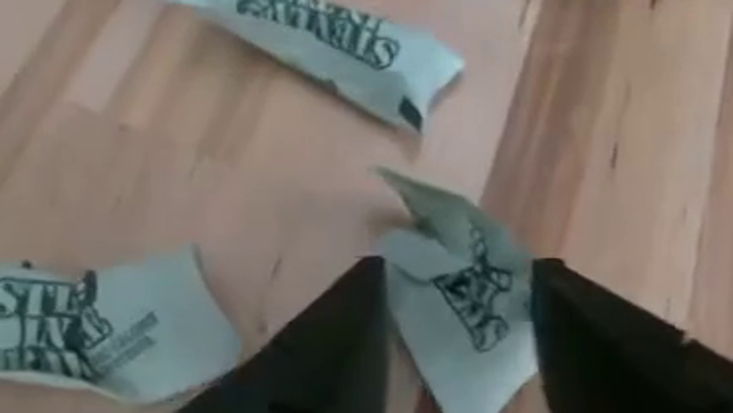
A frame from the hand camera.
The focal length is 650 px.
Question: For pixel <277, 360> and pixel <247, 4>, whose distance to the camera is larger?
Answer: pixel <247, 4>

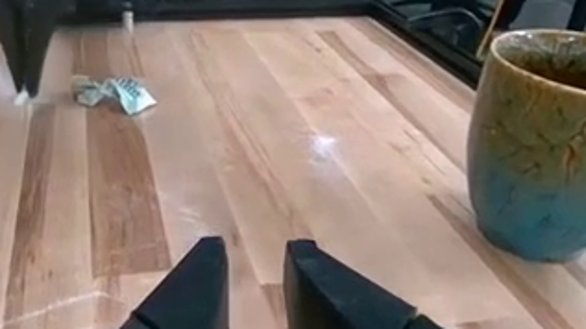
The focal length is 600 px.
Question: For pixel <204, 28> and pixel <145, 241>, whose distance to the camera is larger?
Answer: pixel <204, 28>

